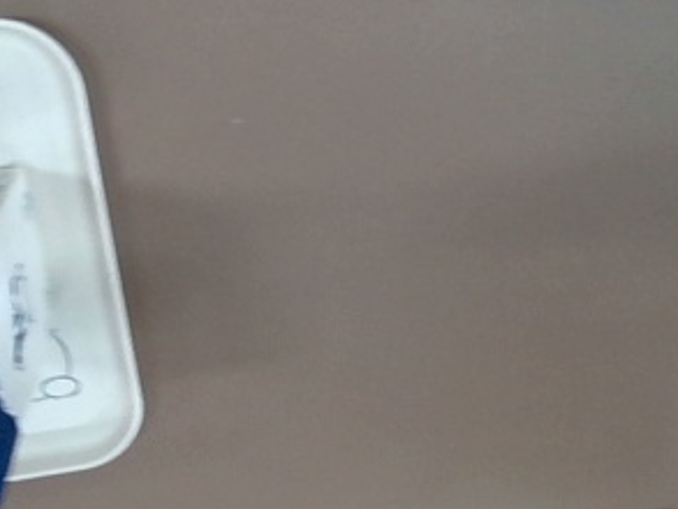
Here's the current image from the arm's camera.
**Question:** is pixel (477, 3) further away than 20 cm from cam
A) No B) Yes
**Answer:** B

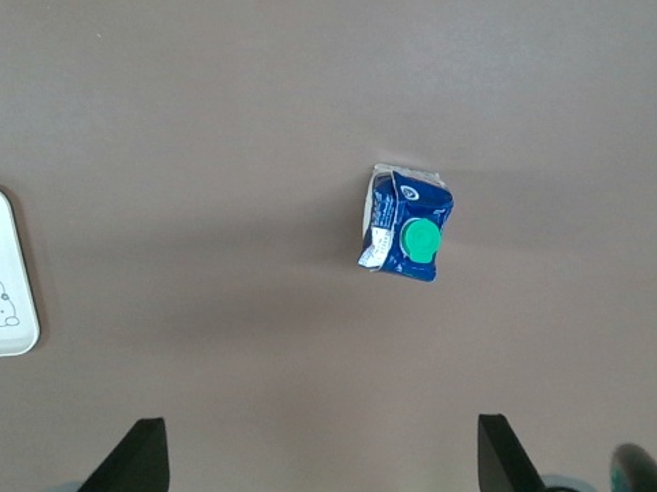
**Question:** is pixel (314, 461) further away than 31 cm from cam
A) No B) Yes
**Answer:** B

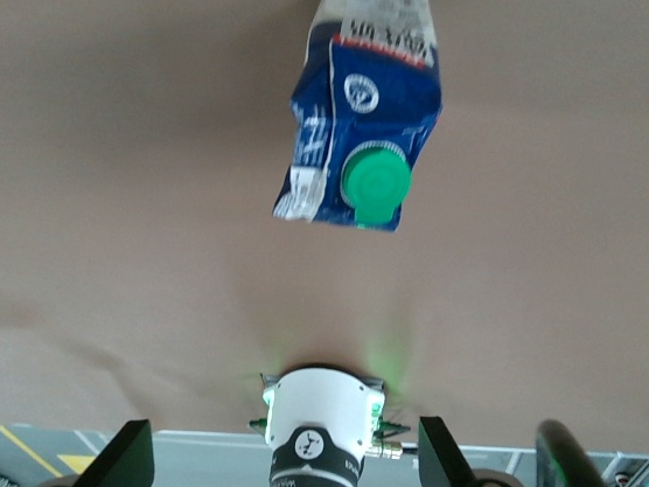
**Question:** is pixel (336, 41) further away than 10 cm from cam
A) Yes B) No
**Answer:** A

